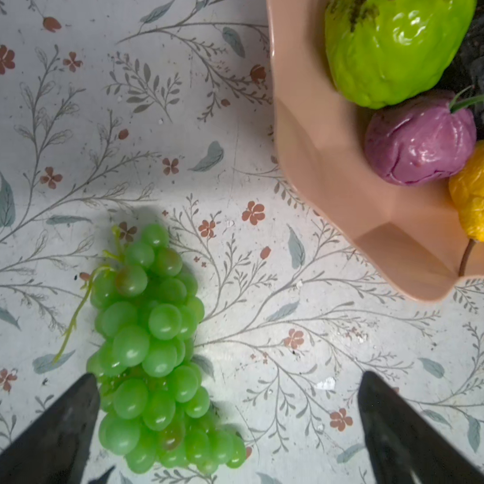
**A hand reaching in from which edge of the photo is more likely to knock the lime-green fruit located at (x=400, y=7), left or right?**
right

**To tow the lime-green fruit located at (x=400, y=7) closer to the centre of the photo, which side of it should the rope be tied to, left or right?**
left

